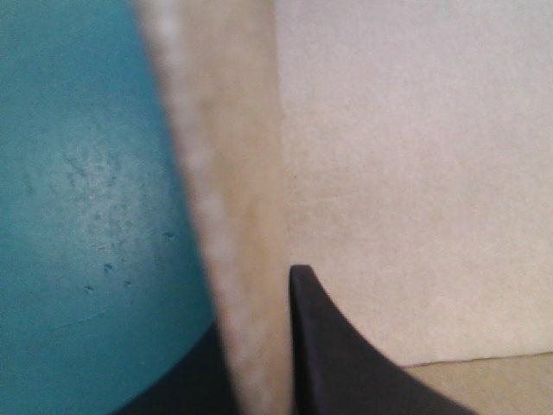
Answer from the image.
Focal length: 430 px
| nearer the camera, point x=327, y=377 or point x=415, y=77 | Point x=327, y=377 |
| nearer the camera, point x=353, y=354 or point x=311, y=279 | Point x=353, y=354 |
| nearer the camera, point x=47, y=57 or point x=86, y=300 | Point x=47, y=57 |
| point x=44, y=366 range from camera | 19 centimeters |
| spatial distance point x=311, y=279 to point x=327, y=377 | 4 centimeters |
